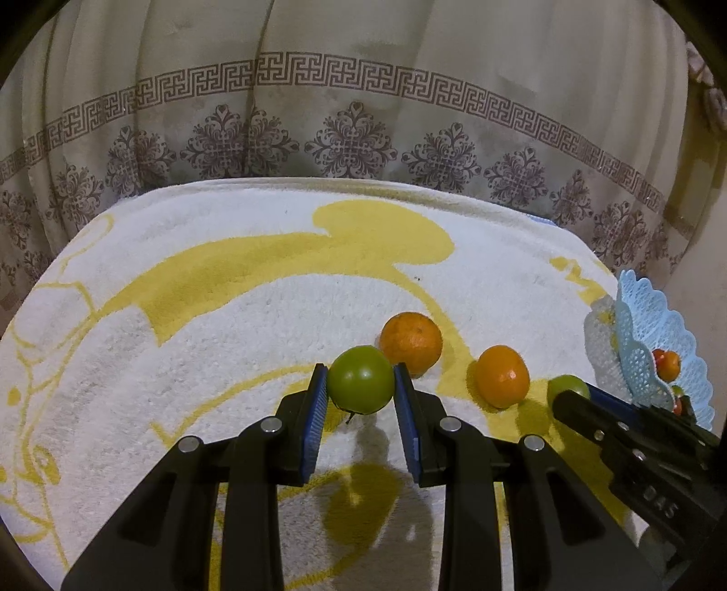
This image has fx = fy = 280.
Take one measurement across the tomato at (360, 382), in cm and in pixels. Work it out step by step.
True size ≈ 3.0 cm
Endpoints: (356, 346), (364, 415)
Size in pixels = √((364 − 356)² + (415 − 346)²) = 69 px
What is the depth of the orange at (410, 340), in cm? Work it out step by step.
True size ≈ 3.9 cm
Endpoints: (389, 319), (434, 364)
Size in pixels = √((434 − 389)² + (364 − 319)²) = 64 px
Distance from the camera = focal length × true size ÷ size in pixels = 280 × 3.9 ÷ 64 = 17.1 cm
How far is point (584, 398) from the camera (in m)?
0.11
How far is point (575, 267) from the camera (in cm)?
27.5
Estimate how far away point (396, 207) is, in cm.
33.5
